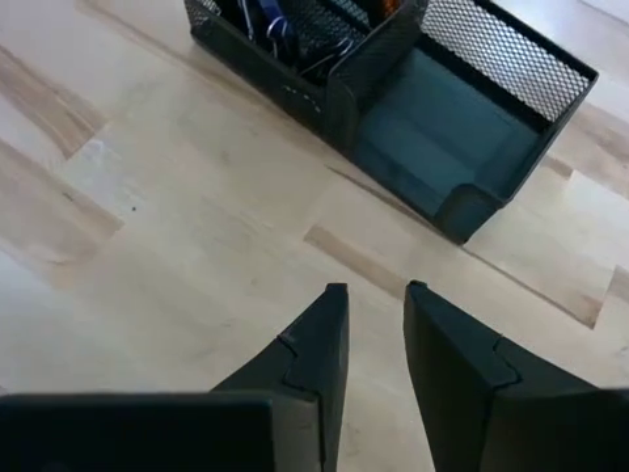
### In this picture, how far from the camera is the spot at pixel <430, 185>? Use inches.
9 in

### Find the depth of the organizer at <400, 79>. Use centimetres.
26 cm

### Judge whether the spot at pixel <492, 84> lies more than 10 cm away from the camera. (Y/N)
Y

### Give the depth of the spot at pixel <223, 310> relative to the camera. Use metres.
0.21 m

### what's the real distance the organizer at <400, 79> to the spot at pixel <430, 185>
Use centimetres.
8 cm

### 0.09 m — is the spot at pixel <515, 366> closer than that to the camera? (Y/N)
Y

